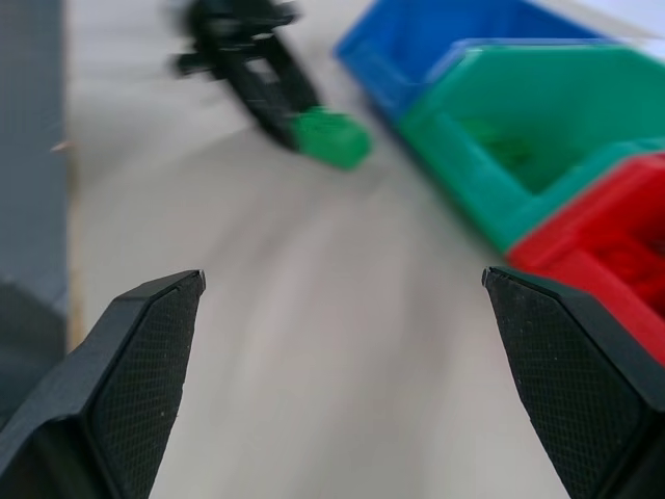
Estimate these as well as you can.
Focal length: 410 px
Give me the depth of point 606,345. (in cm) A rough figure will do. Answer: About 6 cm.
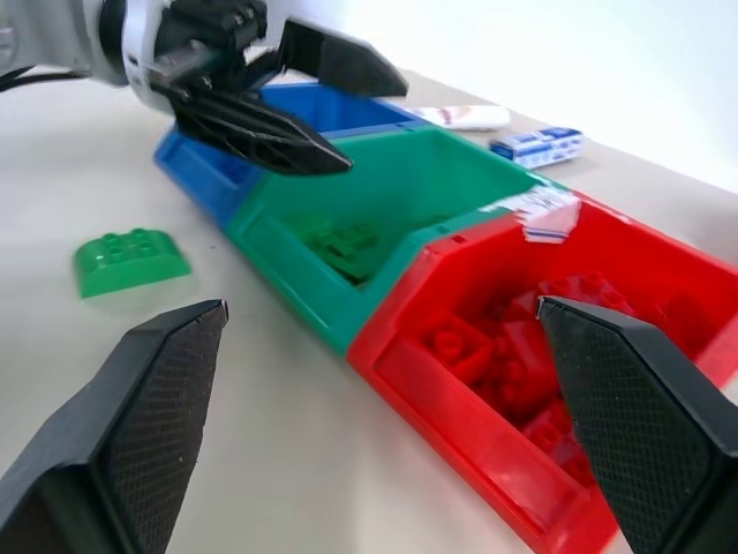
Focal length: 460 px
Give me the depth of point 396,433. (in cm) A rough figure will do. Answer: About 21 cm.
